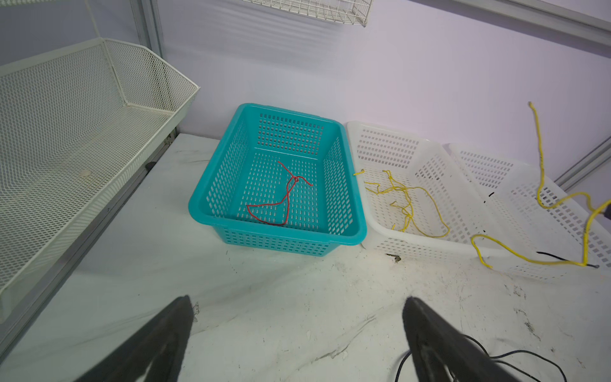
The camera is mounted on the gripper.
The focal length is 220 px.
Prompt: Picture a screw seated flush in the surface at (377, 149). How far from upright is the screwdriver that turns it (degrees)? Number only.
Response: 78

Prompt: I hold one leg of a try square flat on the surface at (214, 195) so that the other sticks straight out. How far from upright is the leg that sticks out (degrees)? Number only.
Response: 78

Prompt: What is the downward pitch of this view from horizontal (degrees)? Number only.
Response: 43

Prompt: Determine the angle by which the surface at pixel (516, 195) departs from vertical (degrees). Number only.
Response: 13

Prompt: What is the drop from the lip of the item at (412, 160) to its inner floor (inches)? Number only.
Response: 4

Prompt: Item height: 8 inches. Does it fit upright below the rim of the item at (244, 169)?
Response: No.

